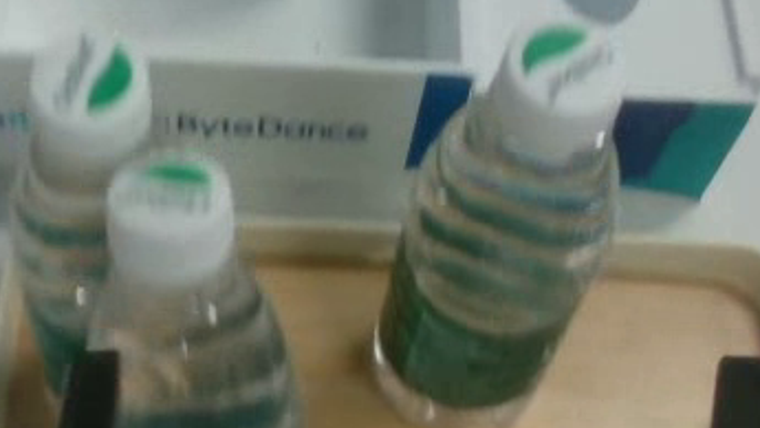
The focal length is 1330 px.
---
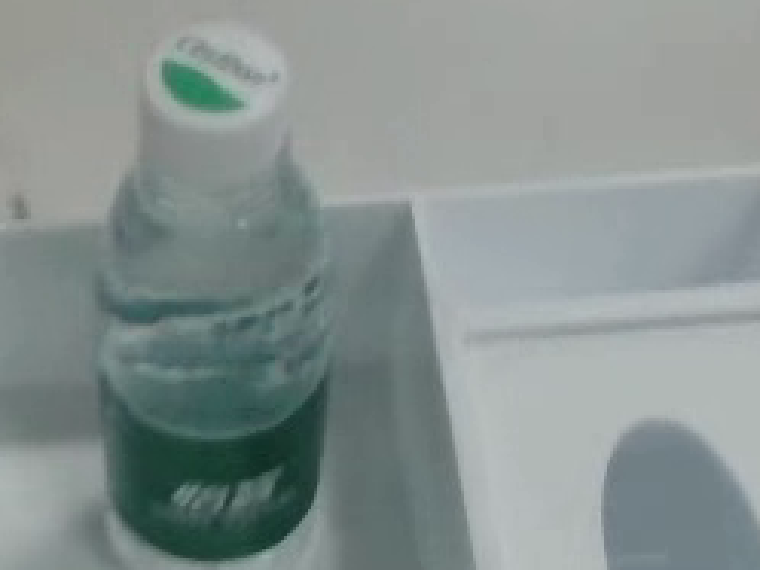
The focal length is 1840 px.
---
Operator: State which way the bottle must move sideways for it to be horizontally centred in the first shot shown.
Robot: Left.
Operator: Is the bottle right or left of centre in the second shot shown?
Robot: Left.
